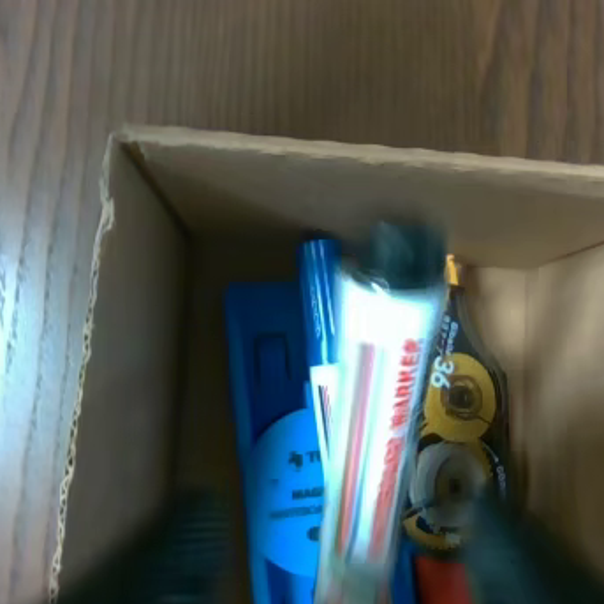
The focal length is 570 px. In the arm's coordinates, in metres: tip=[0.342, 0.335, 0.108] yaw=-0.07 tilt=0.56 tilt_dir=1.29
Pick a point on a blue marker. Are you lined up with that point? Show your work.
Blue marker: at (321, 309)
Spot straight below the gripper: (301, 457)
Offset right in the image ≈ 0.004 m
Offset up in the image ≈ 0.044 m
Image right, in the arm's axes = (cos(yaw), sin(yaw)) = (cos(-0.07), sin(-0.07)) = (0.998, -0.070)
Image up, in the arm's axes = (-sin(yaw), cos(yaw)) = (0.070, 0.998)
Move = offset right * image right + offset up * image up = 0.004 * (0.998, -0.070) + 0.044 * (0.070, 0.998) = (0.007, 0.044) m
Goal = tip + move = (0.342, 0.335) + (0.007, 0.044) = (0.349, 0.379) m
Length of the move = sqrt(0.007^2 + 0.044^2) = 0.045 m
Lined up (within 0.02 m)? 0.045 >= 0.02, so no
